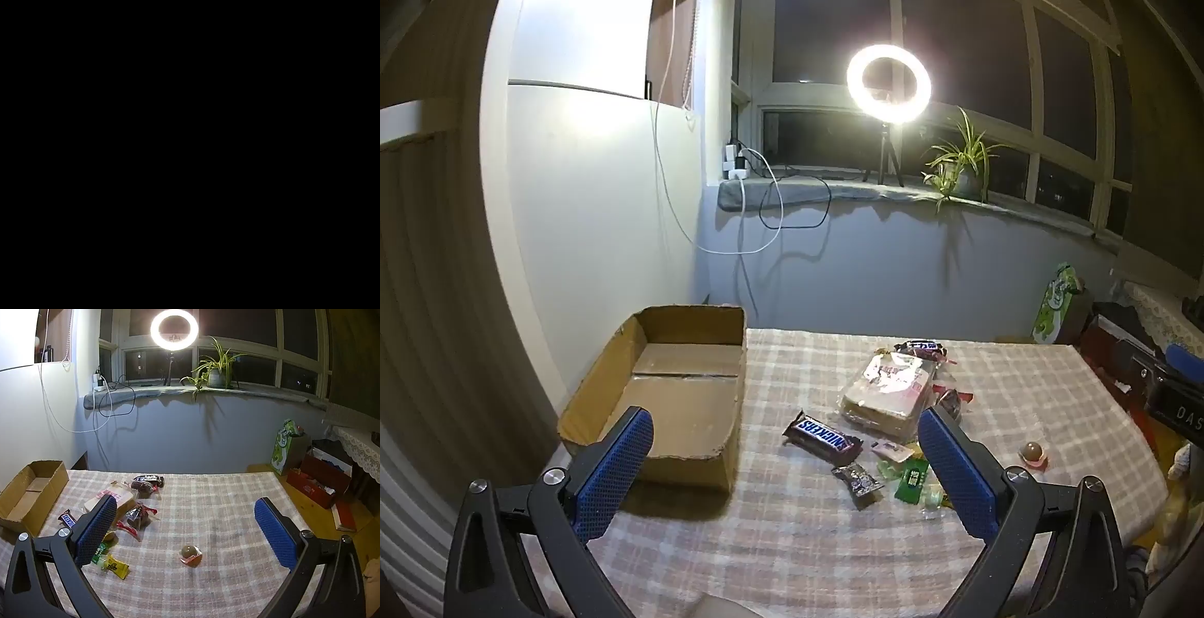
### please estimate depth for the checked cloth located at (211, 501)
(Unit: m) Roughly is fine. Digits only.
0.39

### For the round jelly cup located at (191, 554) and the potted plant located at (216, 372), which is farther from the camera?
potted plant

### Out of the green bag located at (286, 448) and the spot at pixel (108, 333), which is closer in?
green bag located at (286, 448)

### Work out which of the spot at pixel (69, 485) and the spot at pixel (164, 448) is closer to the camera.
spot at pixel (69, 485)

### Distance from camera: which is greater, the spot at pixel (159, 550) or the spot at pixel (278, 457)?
spot at pixel (278, 457)

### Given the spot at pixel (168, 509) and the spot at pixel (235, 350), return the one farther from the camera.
spot at pixel (235, 350)

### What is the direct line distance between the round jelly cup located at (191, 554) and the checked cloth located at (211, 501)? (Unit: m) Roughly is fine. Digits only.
0.16

